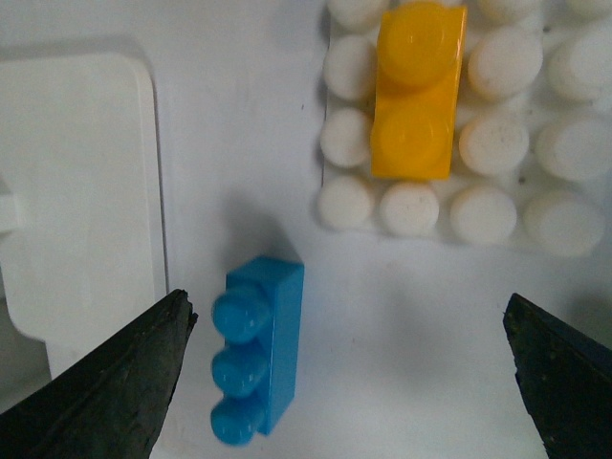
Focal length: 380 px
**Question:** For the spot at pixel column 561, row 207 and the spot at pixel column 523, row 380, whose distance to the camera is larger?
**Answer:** The spot at pixel column 561, row 207.

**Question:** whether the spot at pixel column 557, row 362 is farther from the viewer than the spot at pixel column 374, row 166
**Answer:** No.

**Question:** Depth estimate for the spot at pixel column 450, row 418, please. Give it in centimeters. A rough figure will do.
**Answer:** 22 centimetres.

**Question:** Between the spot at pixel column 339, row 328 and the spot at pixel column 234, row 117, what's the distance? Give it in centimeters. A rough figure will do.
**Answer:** 14 centimetres.

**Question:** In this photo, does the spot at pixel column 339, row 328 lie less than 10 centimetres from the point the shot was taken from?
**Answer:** No.

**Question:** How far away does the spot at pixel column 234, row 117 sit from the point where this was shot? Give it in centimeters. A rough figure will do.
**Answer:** 22 centimetres.

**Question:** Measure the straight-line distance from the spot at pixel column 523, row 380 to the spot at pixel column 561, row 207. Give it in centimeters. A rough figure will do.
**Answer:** 9 centimetres.

